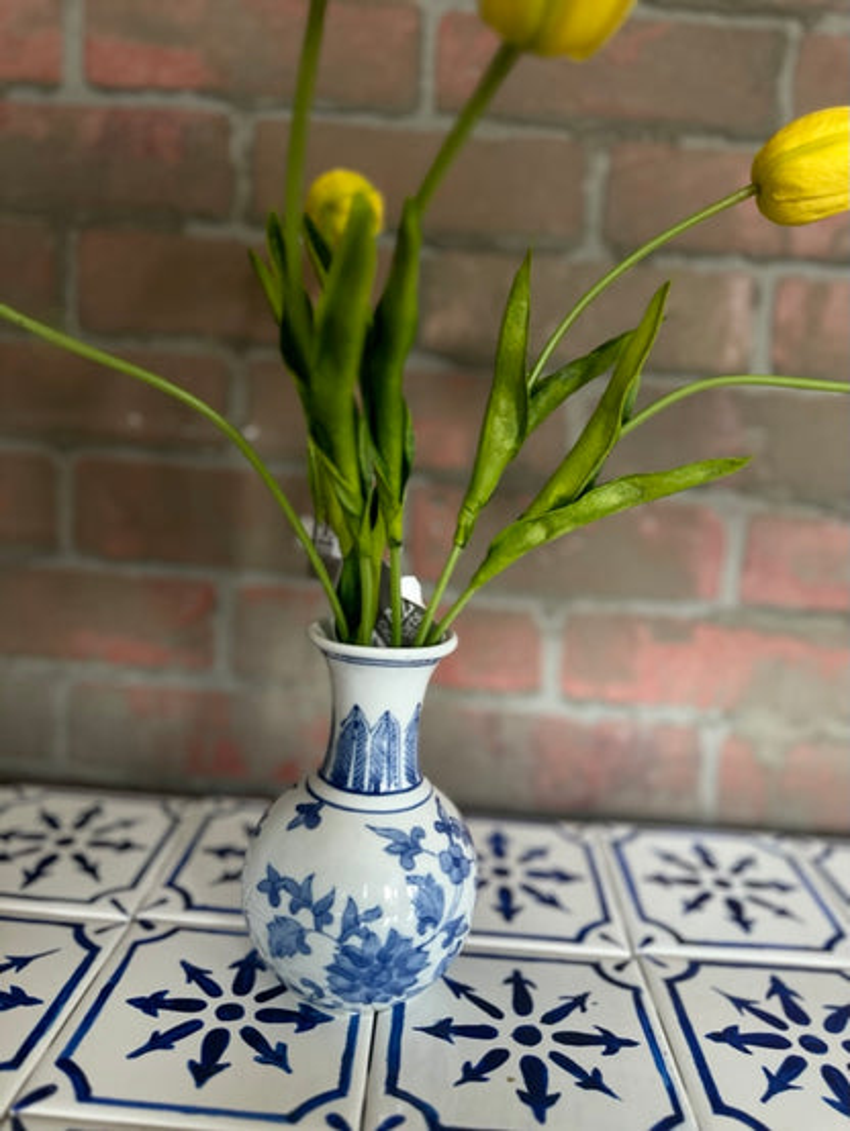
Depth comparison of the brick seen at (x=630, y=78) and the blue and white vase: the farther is the brick.
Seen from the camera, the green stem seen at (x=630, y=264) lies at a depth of 83.1cm.
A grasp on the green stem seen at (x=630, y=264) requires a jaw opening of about 0.5cm.
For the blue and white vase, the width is 11.3cm.
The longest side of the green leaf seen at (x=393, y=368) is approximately 15.9cm.
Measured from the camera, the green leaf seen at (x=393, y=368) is 75.7cm away.
